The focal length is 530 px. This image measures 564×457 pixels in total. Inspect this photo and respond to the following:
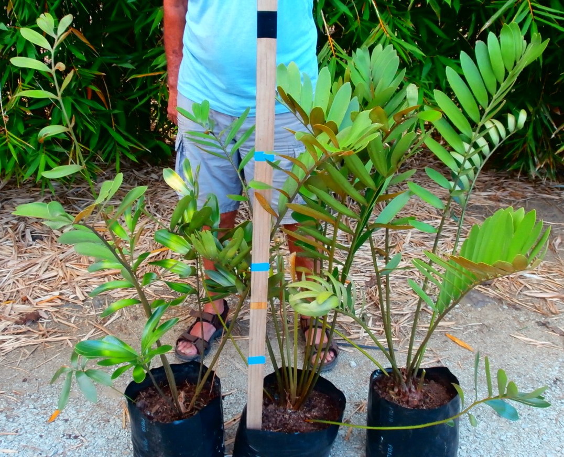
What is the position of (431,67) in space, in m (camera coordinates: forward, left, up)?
(2.22, -0.62, 0.67)

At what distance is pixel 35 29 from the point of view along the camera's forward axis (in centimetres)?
195

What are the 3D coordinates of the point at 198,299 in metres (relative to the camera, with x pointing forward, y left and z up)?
(1.06, 0.17, -0.14)

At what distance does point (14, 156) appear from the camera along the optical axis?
190cm

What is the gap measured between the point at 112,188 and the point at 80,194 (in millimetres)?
1706

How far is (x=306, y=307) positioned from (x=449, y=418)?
0.41 meters

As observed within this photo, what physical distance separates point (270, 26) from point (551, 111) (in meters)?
2.12

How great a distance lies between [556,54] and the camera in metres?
2.20

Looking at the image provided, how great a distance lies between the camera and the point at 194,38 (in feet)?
4.08

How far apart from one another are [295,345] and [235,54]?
2.14ft

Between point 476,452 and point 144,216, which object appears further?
point 144,216

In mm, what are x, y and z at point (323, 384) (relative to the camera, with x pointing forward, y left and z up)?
(1202, -93, -353)

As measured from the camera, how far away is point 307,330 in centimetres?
155

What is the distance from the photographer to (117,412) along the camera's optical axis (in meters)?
1.32

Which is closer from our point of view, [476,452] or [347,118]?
[347,118]

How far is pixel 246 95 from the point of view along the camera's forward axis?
49.3 inches

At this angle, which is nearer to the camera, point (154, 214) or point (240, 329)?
point (240, 329)

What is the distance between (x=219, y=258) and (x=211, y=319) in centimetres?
70

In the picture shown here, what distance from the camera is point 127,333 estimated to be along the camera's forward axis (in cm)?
162

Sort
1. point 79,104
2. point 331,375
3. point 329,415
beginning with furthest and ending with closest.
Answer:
point 79,104, point 331,375, point 329,415

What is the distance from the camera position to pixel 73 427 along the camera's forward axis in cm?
127

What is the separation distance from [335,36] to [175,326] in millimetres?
1357

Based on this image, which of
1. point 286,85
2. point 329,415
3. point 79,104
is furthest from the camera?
point 79,104
